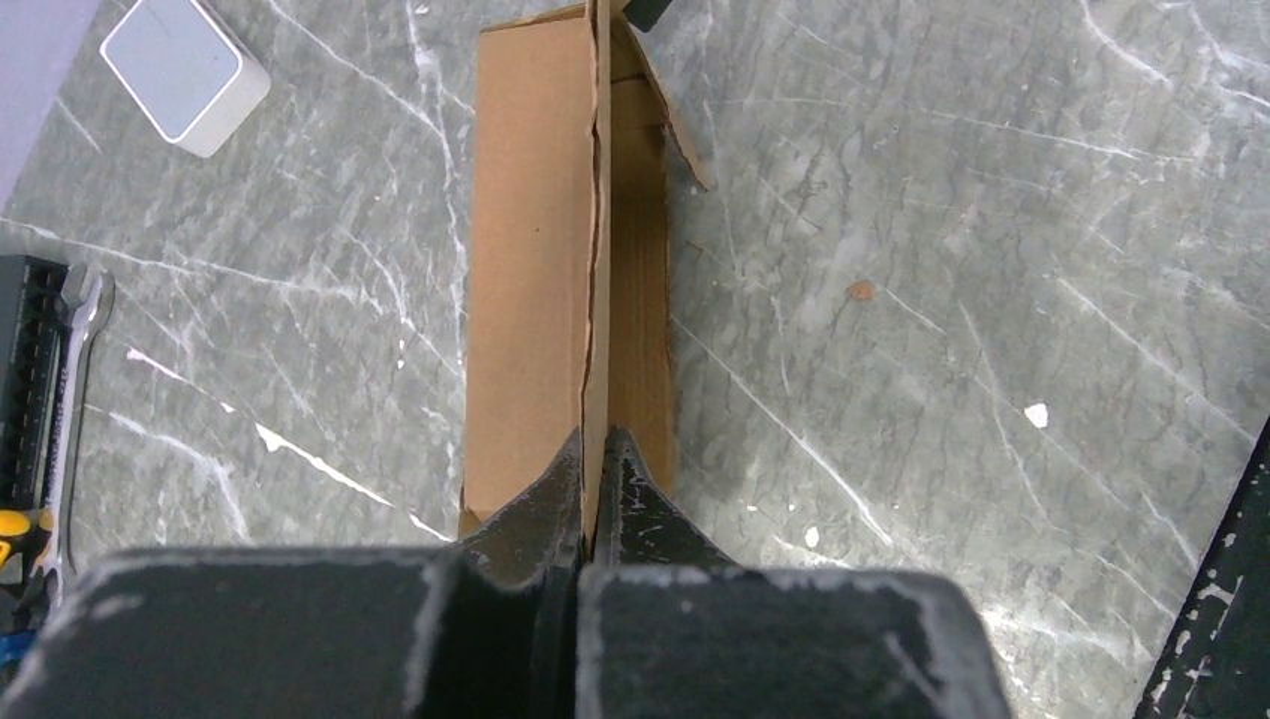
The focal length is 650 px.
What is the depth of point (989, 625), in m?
0.262
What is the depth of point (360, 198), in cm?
36.9
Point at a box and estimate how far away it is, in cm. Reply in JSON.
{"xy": [575, 113], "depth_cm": 22.8}
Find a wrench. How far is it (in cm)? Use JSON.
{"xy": [86, 303], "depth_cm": 40.7}
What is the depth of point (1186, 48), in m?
0.270
